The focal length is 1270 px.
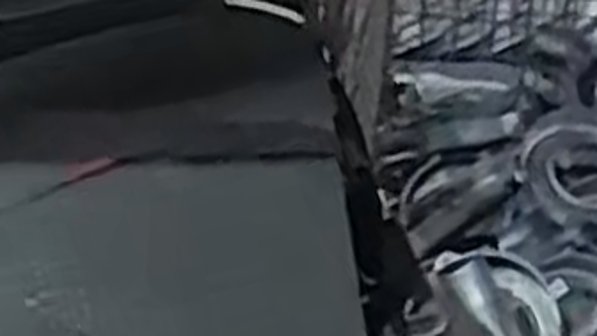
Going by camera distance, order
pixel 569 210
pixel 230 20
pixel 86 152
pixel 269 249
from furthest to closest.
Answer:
pixel 569 210 > pixel 230 20 > pixel 86 152 > pixel 269 249

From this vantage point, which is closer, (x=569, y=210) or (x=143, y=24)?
(x=143, y=24)

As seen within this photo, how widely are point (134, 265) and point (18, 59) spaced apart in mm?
172

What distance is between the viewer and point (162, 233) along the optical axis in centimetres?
54.1

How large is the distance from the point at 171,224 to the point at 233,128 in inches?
3.89

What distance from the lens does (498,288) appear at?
1.169 meters

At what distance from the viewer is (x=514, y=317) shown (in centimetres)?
115.8

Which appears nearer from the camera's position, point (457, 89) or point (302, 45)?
point (302, 45)

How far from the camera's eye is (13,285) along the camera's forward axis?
504 mm

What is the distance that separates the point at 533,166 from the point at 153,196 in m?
0.827

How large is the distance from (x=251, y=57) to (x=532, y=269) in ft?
1.982

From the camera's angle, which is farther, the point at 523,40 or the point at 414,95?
the point at 523,40

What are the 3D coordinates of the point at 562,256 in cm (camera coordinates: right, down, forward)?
(25.8, 8.7, 123.3)

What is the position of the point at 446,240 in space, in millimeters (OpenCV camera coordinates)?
(156, 76, 1329)

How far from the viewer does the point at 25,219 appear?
548 mm

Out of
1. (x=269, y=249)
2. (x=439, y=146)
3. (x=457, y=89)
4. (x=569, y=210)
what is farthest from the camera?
(x=457, y=89)

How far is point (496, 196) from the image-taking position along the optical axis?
1354mm

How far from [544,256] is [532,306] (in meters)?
0.079

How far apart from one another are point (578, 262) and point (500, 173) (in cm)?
14.5

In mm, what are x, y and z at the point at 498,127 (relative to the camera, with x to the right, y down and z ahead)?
(229, -47, 1449)

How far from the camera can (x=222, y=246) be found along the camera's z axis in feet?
1.739

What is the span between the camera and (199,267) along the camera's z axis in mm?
514

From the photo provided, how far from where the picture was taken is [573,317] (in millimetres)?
1183
